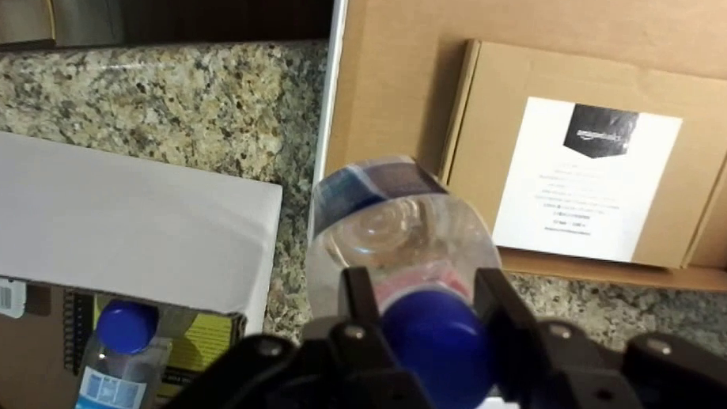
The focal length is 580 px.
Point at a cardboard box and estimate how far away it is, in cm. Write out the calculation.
Position in the image: (566, 118)
Edge pixels: (448, 136), (719, 179)
Span in the image = sqrt((719 - 448)^2 + (179 - 136)^2) = 274 px
True span: about 23.1 cm
Distance from the camera = focal length * true span / span in the image = 580 * 23.1 / 274 = 48.9 cm
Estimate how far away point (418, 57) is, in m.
0.470
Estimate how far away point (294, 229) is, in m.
0.530
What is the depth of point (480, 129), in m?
0.466
